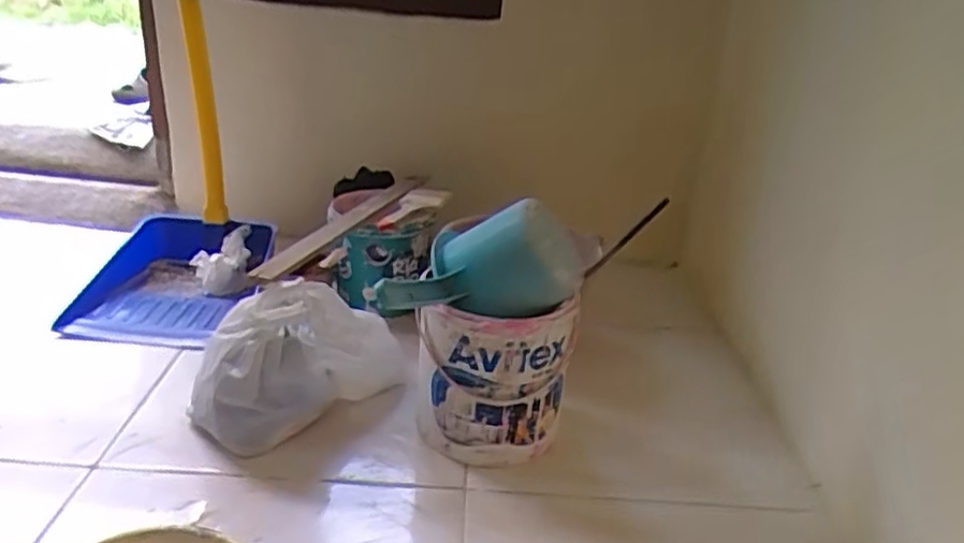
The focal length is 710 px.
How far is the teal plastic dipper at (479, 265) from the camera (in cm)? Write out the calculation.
Endpoints: (381, 309), (561, 223)
True span ≈ 20.2 cm
Span in the image = √((561 - 381)² + (309 - 223)²) = 199 px
Distance from the camera = focal length × true span / span in the image = 710 × 20.2 / 199 = 72.1 cm
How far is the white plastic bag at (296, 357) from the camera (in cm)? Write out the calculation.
Endpoints: (191, 420), (384, 319)
True span ≈ 26.2 cm
Span in the image = √((384 - 191)² + (420 - 319)²) = 218 px
Distance from the camera = focal length × true span / span in the image = 710 × 26.2 / 218 = 85.3 cm
